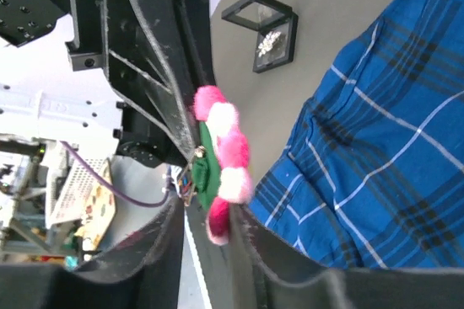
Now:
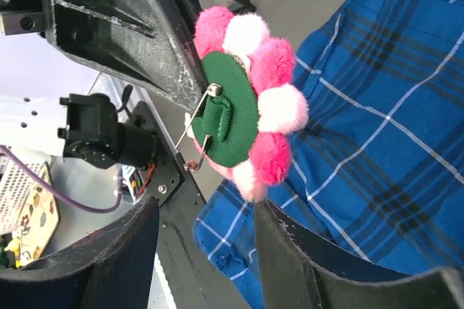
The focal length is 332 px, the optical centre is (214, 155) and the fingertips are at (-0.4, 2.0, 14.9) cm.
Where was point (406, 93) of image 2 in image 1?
[438, 106]
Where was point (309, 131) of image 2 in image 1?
[340, 142]
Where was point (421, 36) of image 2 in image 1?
[458, 47]
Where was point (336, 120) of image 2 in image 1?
[367, 131]
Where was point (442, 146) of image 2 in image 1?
out of view
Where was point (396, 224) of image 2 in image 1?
[418, 240]
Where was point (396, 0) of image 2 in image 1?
[434, 9]
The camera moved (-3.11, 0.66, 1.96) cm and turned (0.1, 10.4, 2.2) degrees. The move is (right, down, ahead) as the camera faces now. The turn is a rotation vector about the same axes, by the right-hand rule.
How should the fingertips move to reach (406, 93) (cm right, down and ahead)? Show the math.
Match in image 1: (438, 106)
Lens distortion: small
Corrected for the turn = (438, 106) rotated by (-0.1, -10.4, -2.2) degrees = (357, 105)
Shift in x = 357 - 406 = -49 px
Pixels from centre = 357 - 214 = 143 px
Depth = (focal length * move right - pixels from centre * move ahead) / shift = (332 * (-3.11) - 143 * 1.96) / (-49) = (-1032.52 - 280.28) / (-49) = -1312.8 / (-49) = 26.8 cm
Right of the camera ≈ 15.7 cm
Down from the camera ≈ -5.0 cm
Offset = (right, down, depth) - fingertips = (15.7, -5.0, 26.8) - (-0.4, 2.0, 14.9) = (16.1, -7.0, 11.9) cm
Would the fingertips close on that exact spot? no
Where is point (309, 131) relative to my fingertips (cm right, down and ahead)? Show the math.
Match in image 1: (340, 142)
Lens distortion: small
Corrected for the turn = (340, 142) rotated by (-0.1, -10.4, -2.2) degrees = (274, 140)
Shift in x = 274 - 309 = -35 px
Pixels from centre = 274 - 214 = 60 px
Depth = (focal length * move right - pixels from centre * move ahead) / shift = (332 * (-3.11) - 60 * 1.96) / (-35) = (-1032.52 - 117.6) / (-35) = -1150.12 / (-35) = 32.9 cm
Right of the camera = (x - centre x) * depth / focal length = (309 - 214) * 32.9 / 332 = 9.4 cm
Down from the camera = (y - centre y) * depth / focal length = (131 - 155) * 32.9 / 332 = -2.4 cm
Offset = (right, down, depth) - fingertips = (9.4, -2.4, 32.9) - (-0.4, 2.0, 14.9) = (9.8, -4.4, 18.0) cm
Would the fingertips close on that exact spot? no
